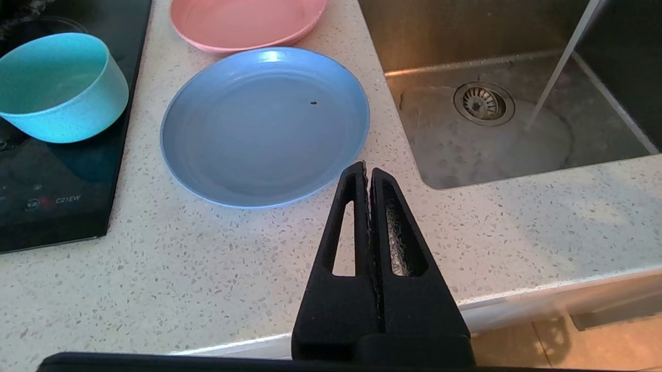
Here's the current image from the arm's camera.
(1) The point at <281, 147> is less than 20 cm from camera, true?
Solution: no
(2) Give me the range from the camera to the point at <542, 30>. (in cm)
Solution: That's 67.4 cm.
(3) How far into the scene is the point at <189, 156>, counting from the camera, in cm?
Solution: The point at <189, 156> sits about 32.0 cm away.
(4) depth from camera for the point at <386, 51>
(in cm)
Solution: I'd estimate 65.0 cm.
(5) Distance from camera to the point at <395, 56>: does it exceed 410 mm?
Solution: yes
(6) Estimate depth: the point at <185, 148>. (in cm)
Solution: The point at <185, 148> sits about 32.3 cm away.
